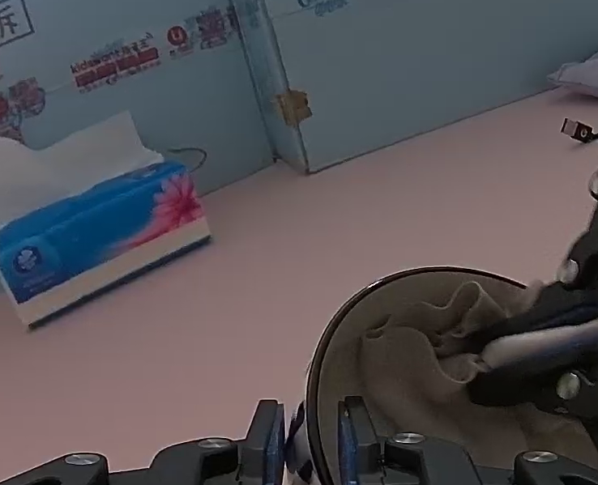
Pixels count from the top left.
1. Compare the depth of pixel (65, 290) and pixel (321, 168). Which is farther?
Pixel (321, 168).
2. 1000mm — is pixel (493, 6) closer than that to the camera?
Yes.
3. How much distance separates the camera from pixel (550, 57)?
Around 592mm.
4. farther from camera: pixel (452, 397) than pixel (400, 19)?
No.
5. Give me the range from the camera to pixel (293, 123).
Around 520mm.
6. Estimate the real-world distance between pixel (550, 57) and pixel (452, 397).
Around 527mm.
